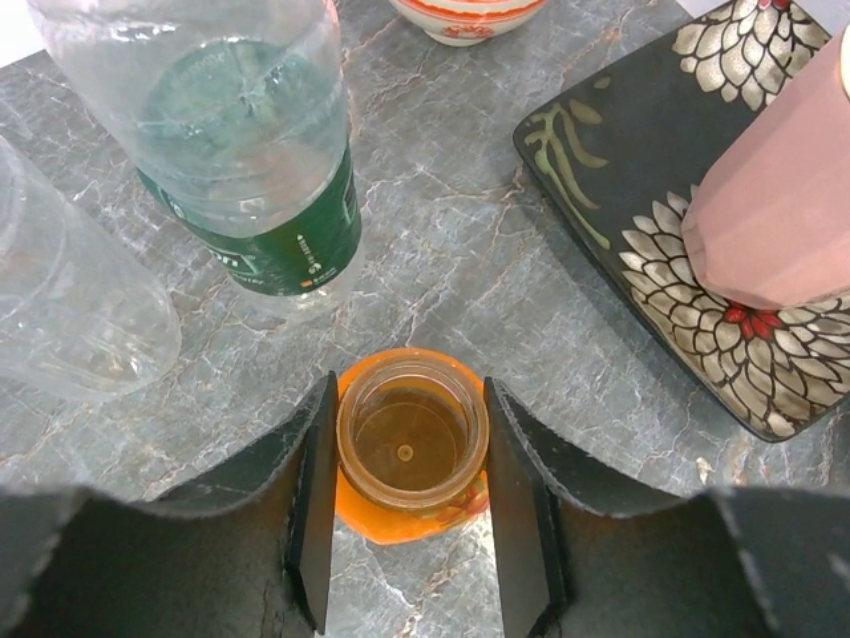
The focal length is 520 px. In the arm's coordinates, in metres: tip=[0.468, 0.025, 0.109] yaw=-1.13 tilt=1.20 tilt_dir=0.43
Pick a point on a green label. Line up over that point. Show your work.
Green label: pixel (290, 259)
Spot straight below the gripper: (415, 394)
Gap right in the picture ≈ -0.041 m
Gap up in the picture ≈ 0.045 m
Picture right, in the arm's axes = (cos(yaw), sin(yaw)) = (cos(-1.13), sin(-1.13)) = (0.427, -0.904)
Picture up, in the arm's axes = (-sin(yaw), cos(yaw)) = (0.904, 0.427)
Move = gap right · picture right + gap up · picture up = -0.041 · (0.427, -0.904) + 0.045 · (0.904, 0.427) = (0.023, 0.056) m
Target = tip + move = (0.468, 0.025) + (0.023, 0.056) = (0.491, 0.081) m
Distance to move = √(0.023² + 0.056²) = 0.061 m
Lined up before moving (within 0.02 m)? 0.061 ≥ 0.02, so no
